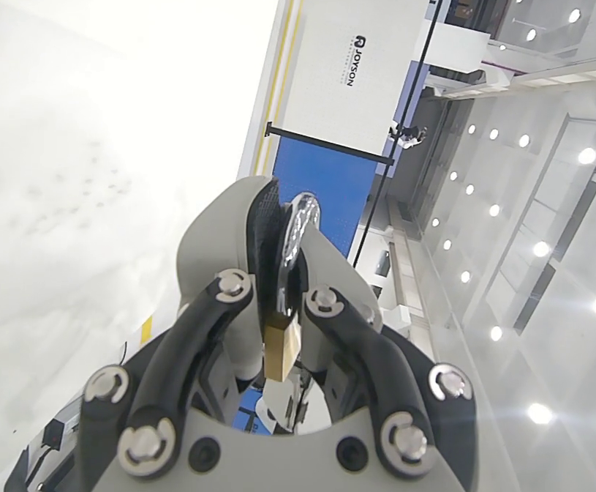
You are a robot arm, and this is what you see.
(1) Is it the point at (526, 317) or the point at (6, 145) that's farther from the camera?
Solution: The point at (526, 317)
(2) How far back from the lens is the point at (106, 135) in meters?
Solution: 0.27 m
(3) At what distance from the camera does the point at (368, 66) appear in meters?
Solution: 2.80 m
